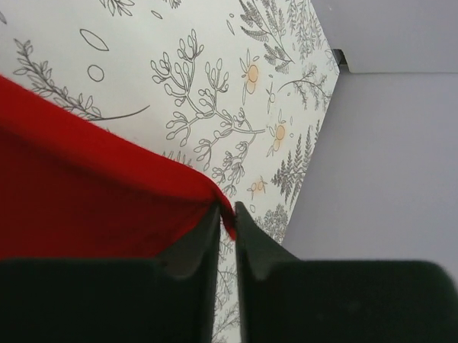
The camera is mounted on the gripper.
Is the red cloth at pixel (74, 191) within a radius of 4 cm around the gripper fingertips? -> No
